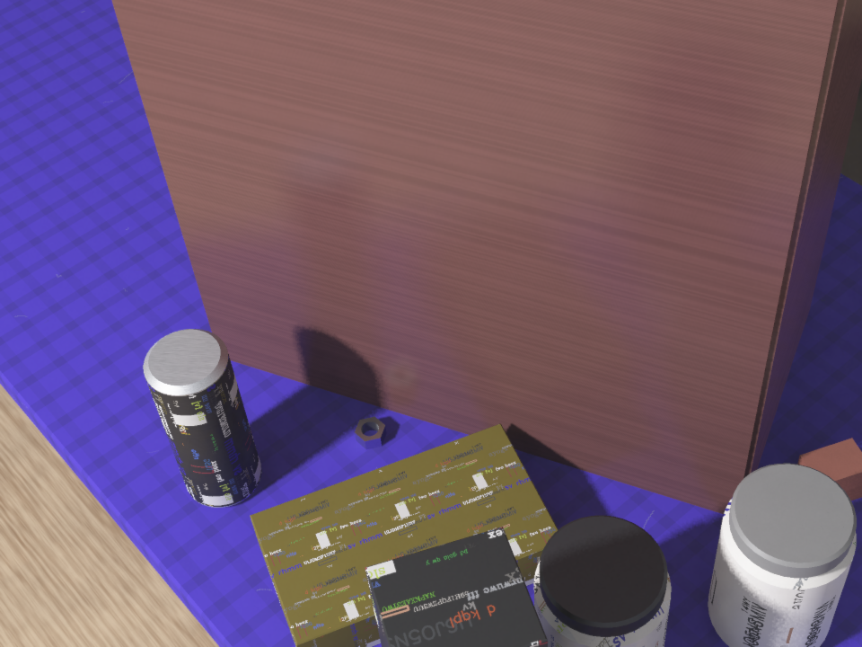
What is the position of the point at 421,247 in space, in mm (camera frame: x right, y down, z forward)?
(-6, -46, 801)

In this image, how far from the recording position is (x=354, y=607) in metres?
0.81

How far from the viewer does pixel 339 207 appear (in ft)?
2.64

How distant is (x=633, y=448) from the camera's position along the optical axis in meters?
0.86

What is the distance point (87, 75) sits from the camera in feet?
4.02

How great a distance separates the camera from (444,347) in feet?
2.85

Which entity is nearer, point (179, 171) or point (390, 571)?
point (390, 571)

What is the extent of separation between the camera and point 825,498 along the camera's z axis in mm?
744

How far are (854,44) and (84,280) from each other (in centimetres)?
62.9

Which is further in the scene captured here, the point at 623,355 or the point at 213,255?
the point at 213,255

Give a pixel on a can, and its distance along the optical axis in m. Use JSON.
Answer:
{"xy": [204, 416], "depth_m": 0.827}

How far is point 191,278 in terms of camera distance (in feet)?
3.44

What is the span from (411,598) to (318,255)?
10.94 inches

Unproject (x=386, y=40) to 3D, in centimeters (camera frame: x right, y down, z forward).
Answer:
(-2.3, -14.6, 68.8)

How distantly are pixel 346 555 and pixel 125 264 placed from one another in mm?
357

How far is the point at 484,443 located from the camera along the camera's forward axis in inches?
34.69

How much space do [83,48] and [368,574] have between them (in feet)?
2.53
